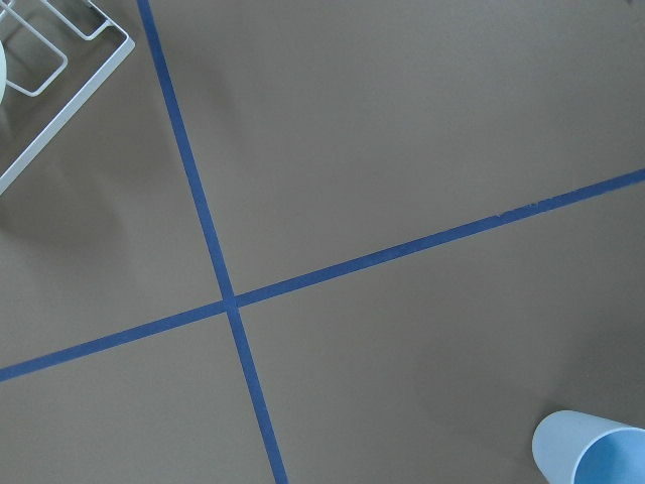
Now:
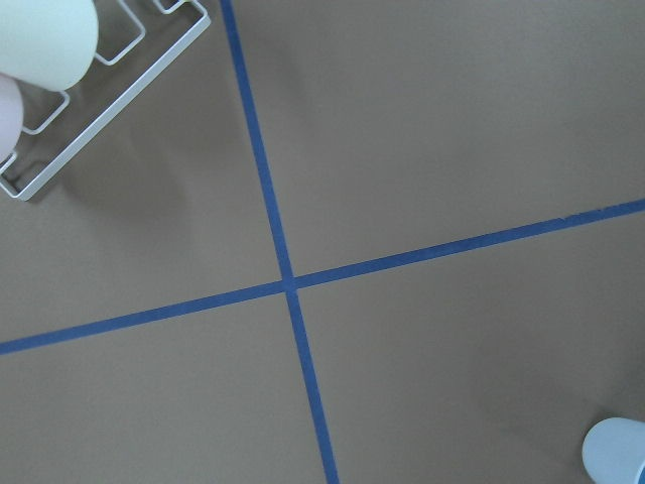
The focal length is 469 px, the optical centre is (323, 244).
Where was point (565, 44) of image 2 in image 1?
[488, 44]
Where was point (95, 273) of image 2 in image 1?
[33, 308]
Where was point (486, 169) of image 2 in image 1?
[418, 173]
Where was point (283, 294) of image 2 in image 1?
[225, 314]
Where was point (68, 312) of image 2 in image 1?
[8, 349]
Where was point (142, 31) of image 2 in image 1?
[64, 60]
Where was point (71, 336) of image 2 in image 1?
[13, 373]
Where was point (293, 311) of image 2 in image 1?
[236, 329]
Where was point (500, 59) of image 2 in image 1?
[425, 63]
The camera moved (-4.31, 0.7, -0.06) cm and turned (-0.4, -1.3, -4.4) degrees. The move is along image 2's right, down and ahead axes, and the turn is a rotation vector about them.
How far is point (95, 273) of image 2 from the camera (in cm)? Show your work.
In image 1: (33, 308)
Lens distortion: small
Without the rotation = (33, 308) rotated by (0.4, 1.3, 4.4) degrees = (44, 282)
Shift in x = 44 - 95 = -51 px
Pixels from centre = 44 - 323 = -279 px
Depth = (focal length * move right - pixels from centre * move ahead) / shift = (469 * (-4.31) - (-279) * (-0.06)) / (-51) = (-2021.39 - 16.74) / (-51) = -2038.13 / (-51) = 40.0 cm
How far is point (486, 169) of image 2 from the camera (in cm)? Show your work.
In image 1: (418, 173)
Lens distortion: small
Without the rotation = (418, 173) rotated by (0.4, 1.3, 4.4) degrees = (435, 177)
Shift in x = 435 - 486 = -51 px
Pixels from centre = 435 - 323 = 112 px
Depth = (focal length * move right - pixels from centre * move ahead) / shift = (469 * (-4.31) - 112 * (-0.06)) / (-51) = (-2021.39 - (-6.72)) / (-51) = -2014.67 / (-51) = 39.5 cm
